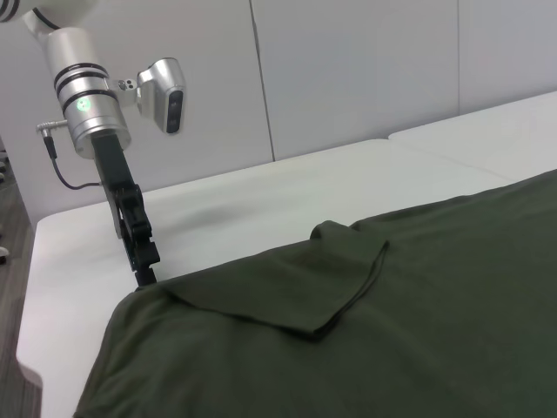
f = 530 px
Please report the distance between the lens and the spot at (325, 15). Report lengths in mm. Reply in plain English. Depth: 893 mm.
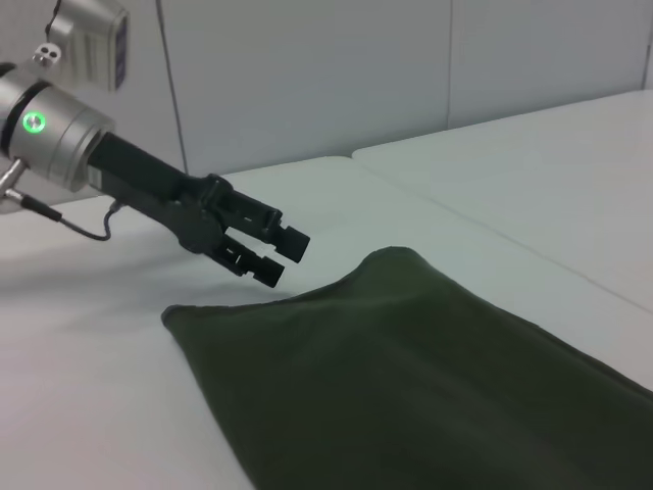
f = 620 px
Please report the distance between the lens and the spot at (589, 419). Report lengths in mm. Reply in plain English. Depth: 348 mm.
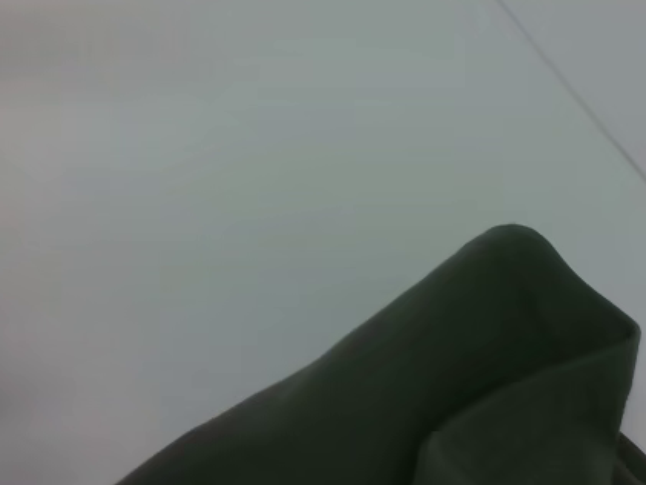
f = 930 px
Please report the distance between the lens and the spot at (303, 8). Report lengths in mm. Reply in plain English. Depth: 470 mm.
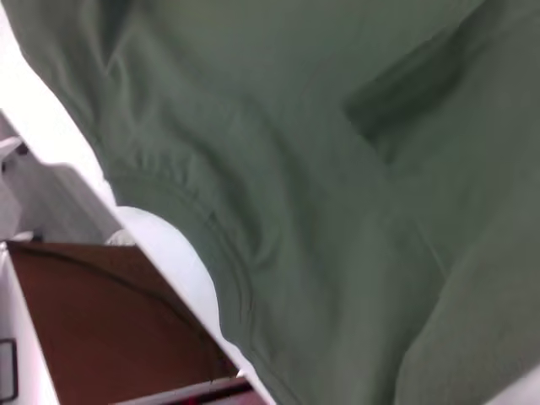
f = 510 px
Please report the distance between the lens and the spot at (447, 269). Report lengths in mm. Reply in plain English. Depth: 237 mm.
